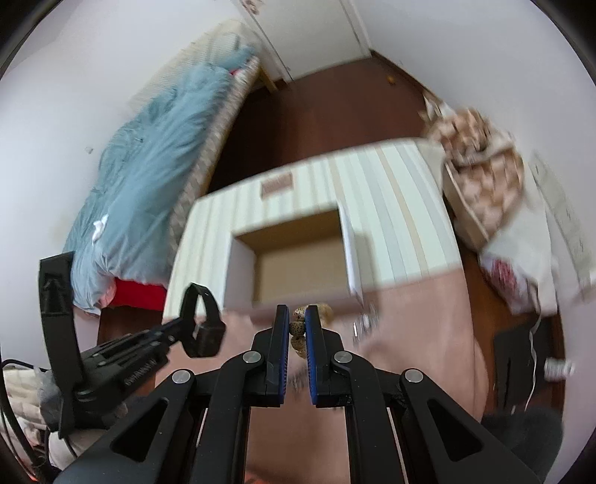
Prompt: distance from camera to point 141,175?
Response: 56.8 centimetres.

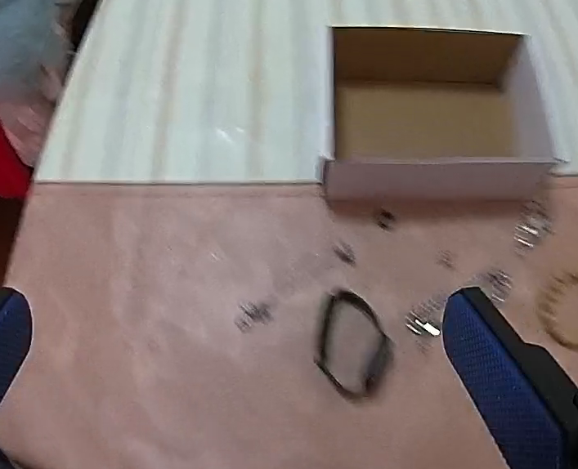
Prompt: distance from camera to point 342,342?
Response: 36.5 centimetres.

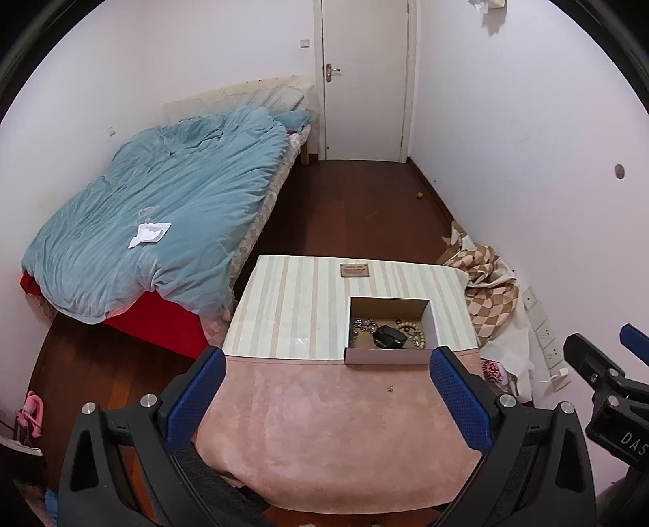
Prompt: distance from camera to point 473,198?
Response: 123.1 centimetres.

